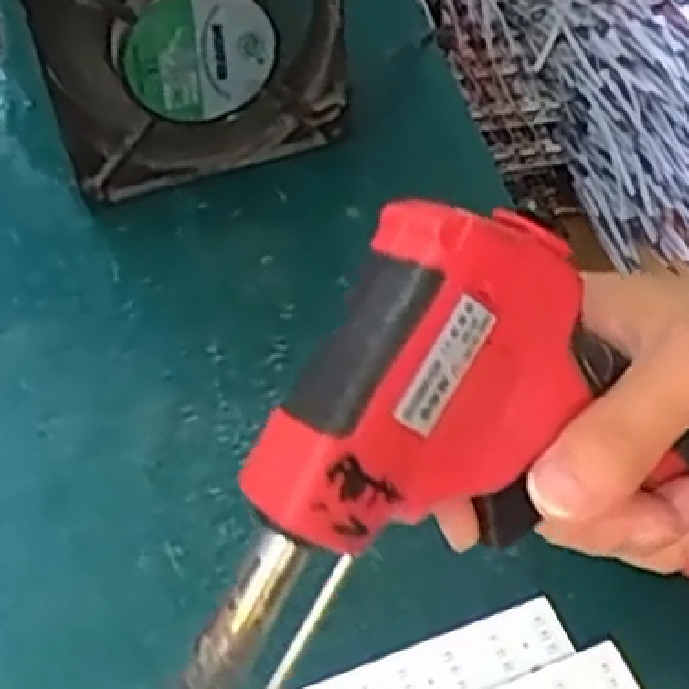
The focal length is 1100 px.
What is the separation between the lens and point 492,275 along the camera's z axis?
0.251m

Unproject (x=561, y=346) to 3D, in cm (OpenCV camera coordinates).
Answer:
(5.3, 0.0, 26.8)

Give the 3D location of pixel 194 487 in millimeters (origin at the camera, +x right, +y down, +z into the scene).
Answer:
(-51, 48, 380)

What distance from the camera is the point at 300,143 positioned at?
0.486 m

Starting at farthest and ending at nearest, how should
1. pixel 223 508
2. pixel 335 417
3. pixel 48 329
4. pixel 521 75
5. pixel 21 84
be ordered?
pixel 521 75
pixel 21 84
pixel 48 329
pixel 223 508
pixel 335 417

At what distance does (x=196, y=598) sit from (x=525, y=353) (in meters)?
0.149

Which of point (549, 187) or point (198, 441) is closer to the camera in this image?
point (198, 441)

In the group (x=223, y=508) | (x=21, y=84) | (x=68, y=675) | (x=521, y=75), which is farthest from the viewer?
(x=521, y=75)

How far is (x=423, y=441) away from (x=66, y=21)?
9.59 inches

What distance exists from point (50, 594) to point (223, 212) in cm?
17.9

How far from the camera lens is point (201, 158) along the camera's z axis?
0.474m

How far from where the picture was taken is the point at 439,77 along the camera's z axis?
22.06 inches

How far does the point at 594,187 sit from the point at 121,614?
0.772 m

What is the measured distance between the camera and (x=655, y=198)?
963 mm

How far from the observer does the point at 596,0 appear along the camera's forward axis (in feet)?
3.231

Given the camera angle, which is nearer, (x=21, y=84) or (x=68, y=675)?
(x=68, y=675)

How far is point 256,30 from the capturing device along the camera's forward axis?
435mm

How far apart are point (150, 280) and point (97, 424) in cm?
7.0

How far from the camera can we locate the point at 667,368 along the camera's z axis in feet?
0.887

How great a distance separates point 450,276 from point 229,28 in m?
0.223

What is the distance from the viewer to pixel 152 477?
0.383 metres

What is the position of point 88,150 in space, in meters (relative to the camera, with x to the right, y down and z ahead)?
(-0.103, -0.079, 0.453)

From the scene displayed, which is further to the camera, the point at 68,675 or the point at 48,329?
the point at 48,329
